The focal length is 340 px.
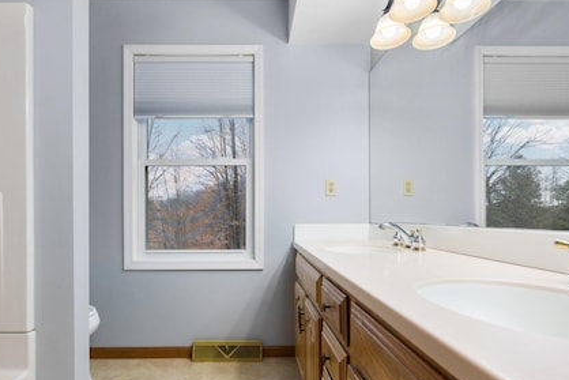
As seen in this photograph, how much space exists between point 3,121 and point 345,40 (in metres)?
1.96

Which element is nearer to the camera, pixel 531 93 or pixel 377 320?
pixel 377 320

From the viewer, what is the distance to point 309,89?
234 cm

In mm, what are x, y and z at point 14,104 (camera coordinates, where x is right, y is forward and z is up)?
(-1031, 1235, 323)

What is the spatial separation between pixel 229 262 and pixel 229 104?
1.07 m

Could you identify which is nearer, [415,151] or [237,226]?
[415,151]

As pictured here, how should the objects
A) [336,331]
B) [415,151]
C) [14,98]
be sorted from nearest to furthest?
[336,331] → [14,98] → [415,151]

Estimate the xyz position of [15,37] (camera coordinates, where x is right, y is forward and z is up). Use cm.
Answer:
(-102, 124, 57)

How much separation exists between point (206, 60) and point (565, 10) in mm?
1912

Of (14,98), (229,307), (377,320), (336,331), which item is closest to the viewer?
(377,320)

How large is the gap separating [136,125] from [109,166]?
0.34 m

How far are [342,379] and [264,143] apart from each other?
5.30 ft

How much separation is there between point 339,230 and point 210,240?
0.91 meters

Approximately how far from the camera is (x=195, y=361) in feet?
6.81

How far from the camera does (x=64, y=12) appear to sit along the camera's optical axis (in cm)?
132

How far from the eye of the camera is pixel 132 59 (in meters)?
2.27

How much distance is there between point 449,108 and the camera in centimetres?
152

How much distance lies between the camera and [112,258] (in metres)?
2.17

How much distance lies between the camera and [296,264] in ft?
6.80

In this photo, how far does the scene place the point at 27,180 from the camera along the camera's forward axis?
122cm

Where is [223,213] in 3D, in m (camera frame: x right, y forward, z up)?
(-0.44, 2.38, -0.17)

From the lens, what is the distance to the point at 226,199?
2385 mm

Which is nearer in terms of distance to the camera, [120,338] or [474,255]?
[474,255]
